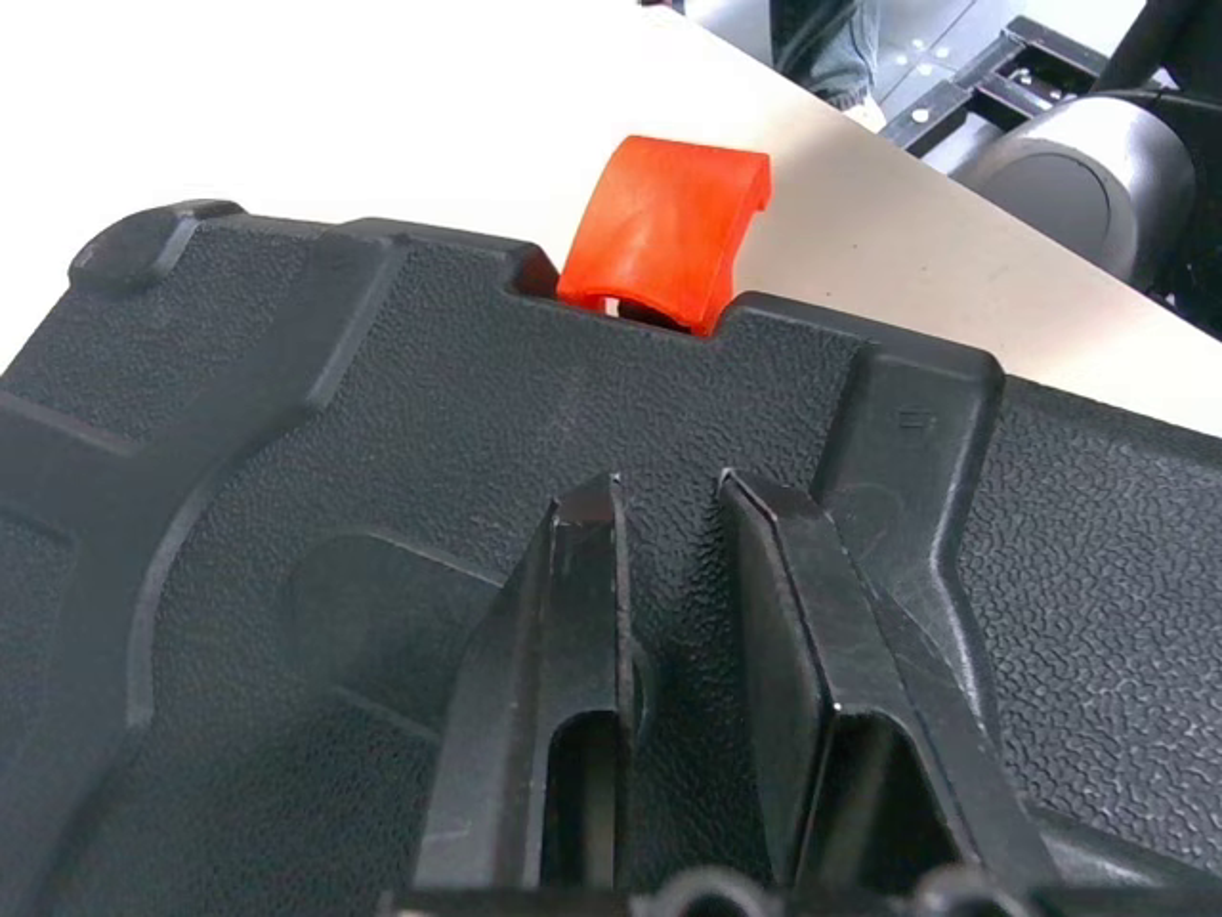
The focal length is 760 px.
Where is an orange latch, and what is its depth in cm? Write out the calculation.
Position in the image: (673, 209)
Edges: (640, 304), (698, 146)
Apparent span = sqrt((698 - 640)**2 + (304 - 146)**2) = 168 px
Actual span ~ 3.1 cm
Depth = focal length * actual span / apparent span = 760 * 3.1 / 168 = 14.0 cm
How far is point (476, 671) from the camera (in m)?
0.066
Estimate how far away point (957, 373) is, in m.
0.108
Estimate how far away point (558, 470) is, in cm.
11.0
